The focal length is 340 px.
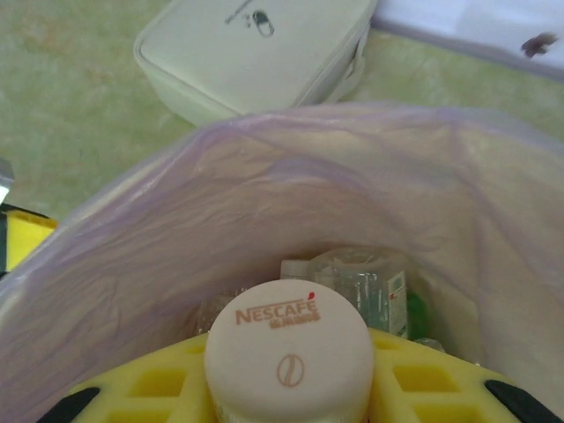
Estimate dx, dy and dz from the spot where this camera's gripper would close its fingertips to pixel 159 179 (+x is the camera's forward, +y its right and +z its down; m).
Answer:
(0.026, -0.045, -0.048)

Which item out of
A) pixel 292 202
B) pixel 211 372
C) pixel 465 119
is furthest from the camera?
pixel 292 202

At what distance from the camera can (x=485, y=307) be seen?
0.184 metres

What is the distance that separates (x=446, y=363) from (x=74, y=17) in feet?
2.326

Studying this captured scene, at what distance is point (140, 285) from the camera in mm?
163

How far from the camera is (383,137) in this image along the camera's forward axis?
0.123 metres

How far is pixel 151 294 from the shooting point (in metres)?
0.175

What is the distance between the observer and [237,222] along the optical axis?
0.585ft

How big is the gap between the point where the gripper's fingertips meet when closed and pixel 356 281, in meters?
0.147

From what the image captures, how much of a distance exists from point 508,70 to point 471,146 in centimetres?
46.4

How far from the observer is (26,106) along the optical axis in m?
0.507

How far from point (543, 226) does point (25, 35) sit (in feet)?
2.388

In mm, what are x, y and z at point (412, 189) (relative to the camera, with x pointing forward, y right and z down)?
(155, 58, -10)

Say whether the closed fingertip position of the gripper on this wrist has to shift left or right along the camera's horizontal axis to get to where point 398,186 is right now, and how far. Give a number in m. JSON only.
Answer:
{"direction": "right", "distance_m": 0.050}

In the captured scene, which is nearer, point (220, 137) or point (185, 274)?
point (220, 137)

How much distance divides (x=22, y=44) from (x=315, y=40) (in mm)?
484

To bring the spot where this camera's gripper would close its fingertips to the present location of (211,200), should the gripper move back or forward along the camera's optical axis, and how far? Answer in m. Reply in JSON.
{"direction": "forward", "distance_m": 0.053}

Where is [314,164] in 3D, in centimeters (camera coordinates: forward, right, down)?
(14.4, 1.2, -2.0)

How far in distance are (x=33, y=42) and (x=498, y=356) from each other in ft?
2.370

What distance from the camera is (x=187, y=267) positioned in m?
0.183

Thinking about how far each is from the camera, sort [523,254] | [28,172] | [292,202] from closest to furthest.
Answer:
[523,254] < [292,202] < [28,172]

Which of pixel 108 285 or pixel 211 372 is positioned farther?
pixel 108 285

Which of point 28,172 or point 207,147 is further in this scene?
point 28,172

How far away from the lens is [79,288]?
0.129 meters

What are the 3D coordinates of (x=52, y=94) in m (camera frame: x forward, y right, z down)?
(0.510, -0.349, -0.177)

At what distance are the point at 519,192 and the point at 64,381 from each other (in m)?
0.192

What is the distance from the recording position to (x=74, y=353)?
0.142 meters
